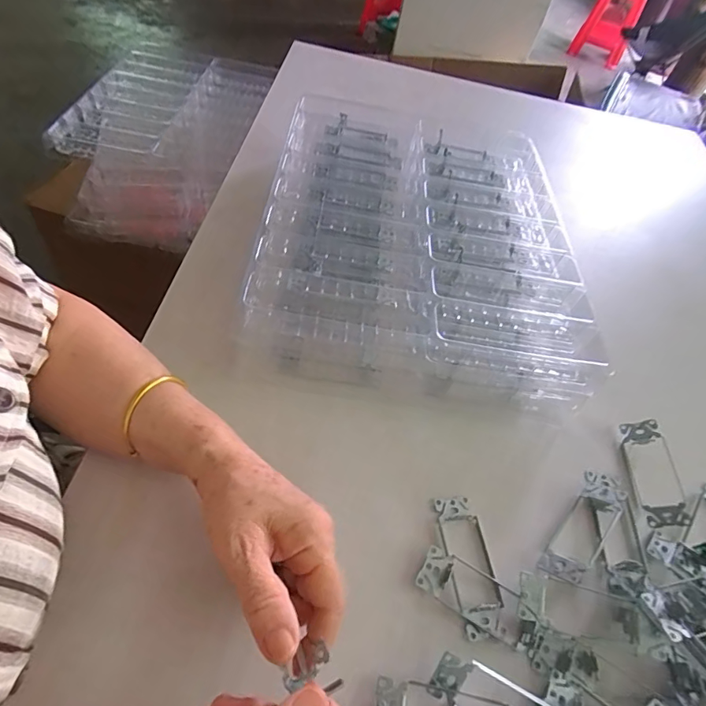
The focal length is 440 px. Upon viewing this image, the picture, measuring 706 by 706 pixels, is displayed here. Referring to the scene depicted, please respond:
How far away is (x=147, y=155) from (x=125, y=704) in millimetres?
767

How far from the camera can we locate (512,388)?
43.8cm

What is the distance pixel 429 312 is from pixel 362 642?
281mm

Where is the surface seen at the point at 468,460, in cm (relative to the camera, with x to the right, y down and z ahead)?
(10.8, 10.1, 41.6)

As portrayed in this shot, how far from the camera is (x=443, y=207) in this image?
1.741 feet

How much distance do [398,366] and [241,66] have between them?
88.3 centimetres

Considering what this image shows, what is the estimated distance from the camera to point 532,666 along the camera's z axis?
1.065 feet

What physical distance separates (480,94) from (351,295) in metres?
0.761

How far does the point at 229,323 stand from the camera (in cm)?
48.1

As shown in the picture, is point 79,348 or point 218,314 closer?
point 79,348

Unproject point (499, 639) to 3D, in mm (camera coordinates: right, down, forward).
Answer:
(109, 214, 331)

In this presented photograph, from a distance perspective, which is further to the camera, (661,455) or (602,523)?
(661,455)

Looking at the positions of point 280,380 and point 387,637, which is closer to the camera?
point 387,637

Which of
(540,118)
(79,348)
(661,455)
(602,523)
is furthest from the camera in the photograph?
(540,118)

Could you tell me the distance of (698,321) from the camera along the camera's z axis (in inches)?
24.23

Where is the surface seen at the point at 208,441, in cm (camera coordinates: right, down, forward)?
(-10.1, 6.2, 30.9)

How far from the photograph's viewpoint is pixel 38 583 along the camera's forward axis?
0.710 feet

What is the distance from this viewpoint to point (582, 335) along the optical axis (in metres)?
0.434

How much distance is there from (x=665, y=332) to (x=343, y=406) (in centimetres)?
50.2

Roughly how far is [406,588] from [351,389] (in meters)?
0.178

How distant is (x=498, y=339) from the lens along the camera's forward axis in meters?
0.432

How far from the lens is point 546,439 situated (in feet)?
1.460

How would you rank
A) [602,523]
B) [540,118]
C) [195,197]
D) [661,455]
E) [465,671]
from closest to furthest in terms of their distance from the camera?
1. [465,671]
2. [602,523]
3. [661,455]
4. [195,197]
5. [540,118]
